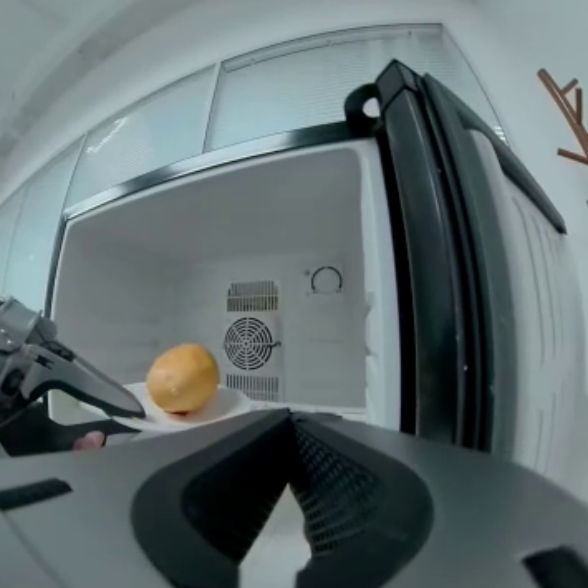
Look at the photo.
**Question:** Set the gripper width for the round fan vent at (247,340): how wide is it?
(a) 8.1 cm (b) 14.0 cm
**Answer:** (a)

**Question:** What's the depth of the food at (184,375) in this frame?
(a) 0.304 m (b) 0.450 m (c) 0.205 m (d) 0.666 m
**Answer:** (c)

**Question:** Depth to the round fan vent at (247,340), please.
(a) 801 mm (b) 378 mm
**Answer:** (b)

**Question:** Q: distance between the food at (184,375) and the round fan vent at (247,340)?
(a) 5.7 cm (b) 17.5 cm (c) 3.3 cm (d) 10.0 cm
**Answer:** (b)

